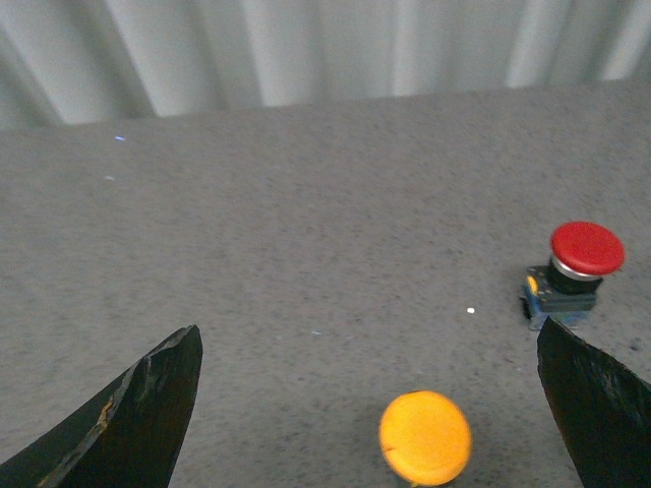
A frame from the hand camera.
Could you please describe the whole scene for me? A grey, carpet-like surface fills most of the view, with pale, folded material hanging behind it. A red-topped push button on a dark base stands to the right, and a round orange object sits near the bottom. Two dark gripper fingers reach in from the lower corners.
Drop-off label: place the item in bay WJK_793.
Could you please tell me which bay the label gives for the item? The label says the item should go in bay WJK_793.
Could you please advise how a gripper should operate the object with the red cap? Close the gripper and press gently straight down on the centre of the red cap.
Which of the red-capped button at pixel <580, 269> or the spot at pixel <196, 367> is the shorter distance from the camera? the spot at pixel <196, 367>
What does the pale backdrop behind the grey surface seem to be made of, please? Folded fabric, like a curtain
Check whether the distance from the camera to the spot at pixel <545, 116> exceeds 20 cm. yes
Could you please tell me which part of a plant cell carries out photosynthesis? The chloroplast
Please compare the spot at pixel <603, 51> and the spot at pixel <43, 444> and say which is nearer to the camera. the spot at pixel <43, 444>
